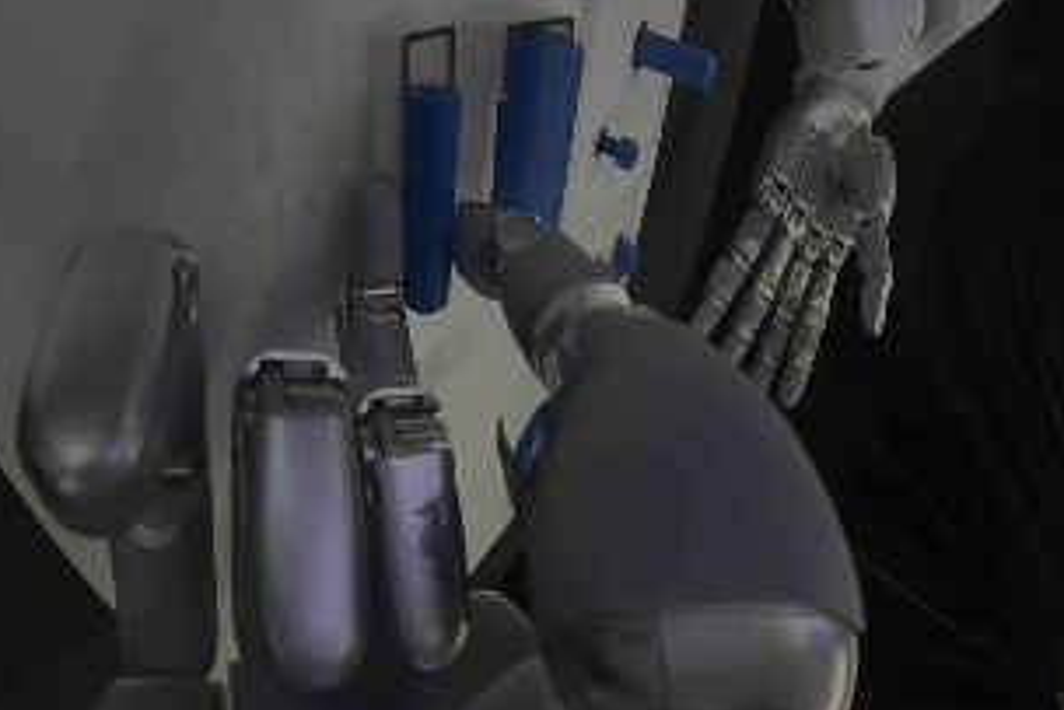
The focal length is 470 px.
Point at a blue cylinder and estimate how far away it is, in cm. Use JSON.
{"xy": [547, 68], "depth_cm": 14.1}
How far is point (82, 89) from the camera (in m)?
0.07
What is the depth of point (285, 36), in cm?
10.1
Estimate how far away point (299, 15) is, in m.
0.10
